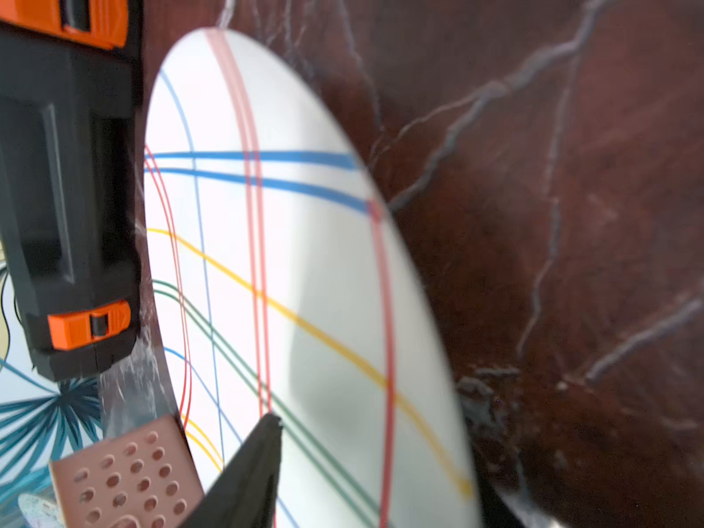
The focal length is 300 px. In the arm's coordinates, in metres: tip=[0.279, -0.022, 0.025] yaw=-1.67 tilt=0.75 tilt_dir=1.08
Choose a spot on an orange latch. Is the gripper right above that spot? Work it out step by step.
Orange latch: pixel (78, 328)
Going straight down, the gripper lands at: (380, 402)
Offset right in the image ≈ -0.276 m
Offset up in the image ≈ -0.037 m, after correcting for the viewing angle (in raw pixels, the point is above the landing spot)
Image right, in the arm's axes = (cos(yaw), sin(yaw)) = (cos(-1.67), sin(-1.67)) = (-0.099, -0.995)
Image up, in the arm's axes = (-sin(yaw), cos(yaw)) = (0.995, -0.099)
Move = offset right × image right + offset up × image up = -0.276 × (-0.099, -0.995) + (-0.037) × (0.995, -0.099) = (-0.009, 0.278) m
Target = tip + move = (0.279, -0.022) + (-0.009, 0.278) = (0.270, 0.256) m
Length of the move = √((-0.009)² + 0.278²) = 0.278 m
Lined up (within 0.02 m)? 0.278 ≥ 0.02, so no
